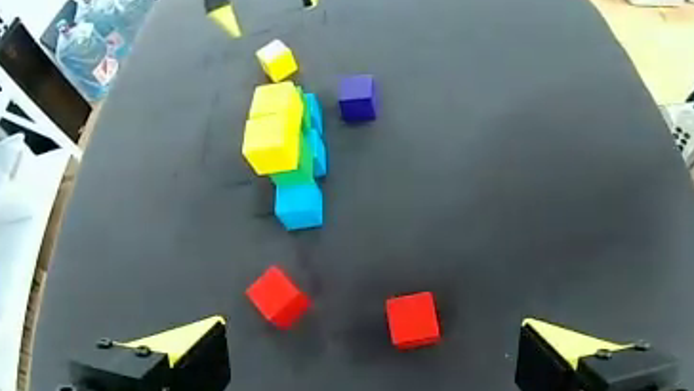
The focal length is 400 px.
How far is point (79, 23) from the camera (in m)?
1.642
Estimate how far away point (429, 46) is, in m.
0.416
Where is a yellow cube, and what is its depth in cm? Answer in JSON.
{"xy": [269, 136], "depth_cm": 26.5}
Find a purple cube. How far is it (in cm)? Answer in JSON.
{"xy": [359, 107], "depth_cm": 36.0}
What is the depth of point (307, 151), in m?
0.309
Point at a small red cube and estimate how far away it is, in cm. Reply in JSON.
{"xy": [410, 313], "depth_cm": 24.5}
